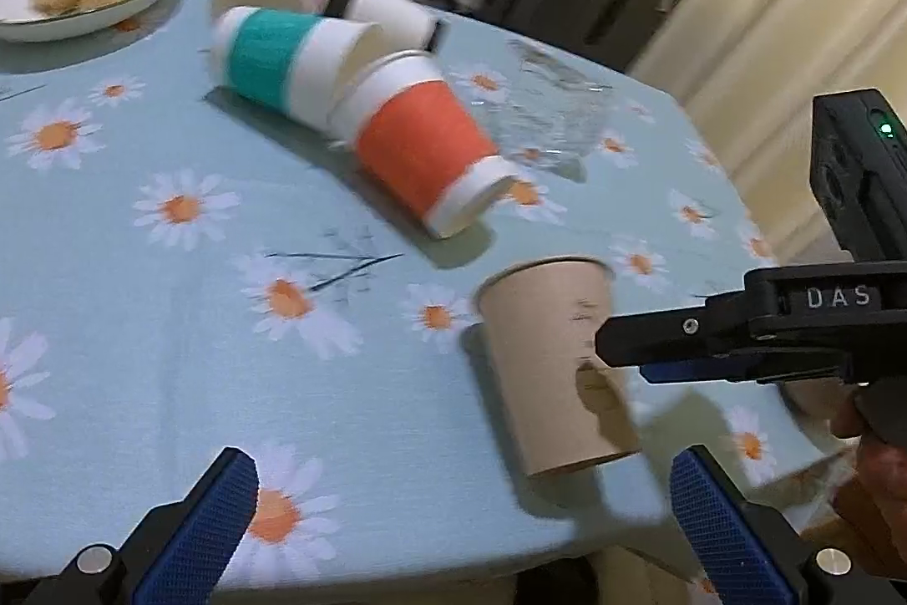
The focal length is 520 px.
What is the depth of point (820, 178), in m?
0.197
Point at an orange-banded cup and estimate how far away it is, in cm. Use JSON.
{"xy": [397, 114], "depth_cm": 25.3}
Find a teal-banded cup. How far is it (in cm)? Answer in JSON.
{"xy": [290, 62], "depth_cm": 24.8}
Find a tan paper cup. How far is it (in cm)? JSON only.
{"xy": [540, 311], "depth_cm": 21.6}
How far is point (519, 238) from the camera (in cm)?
32.3
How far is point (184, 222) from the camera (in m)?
0.226
